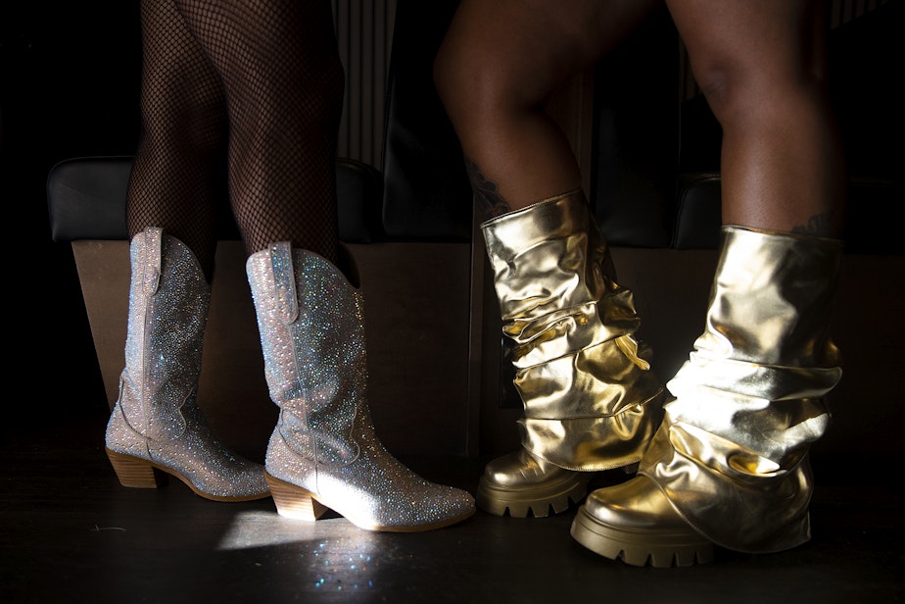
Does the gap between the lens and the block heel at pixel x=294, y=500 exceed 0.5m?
Yes
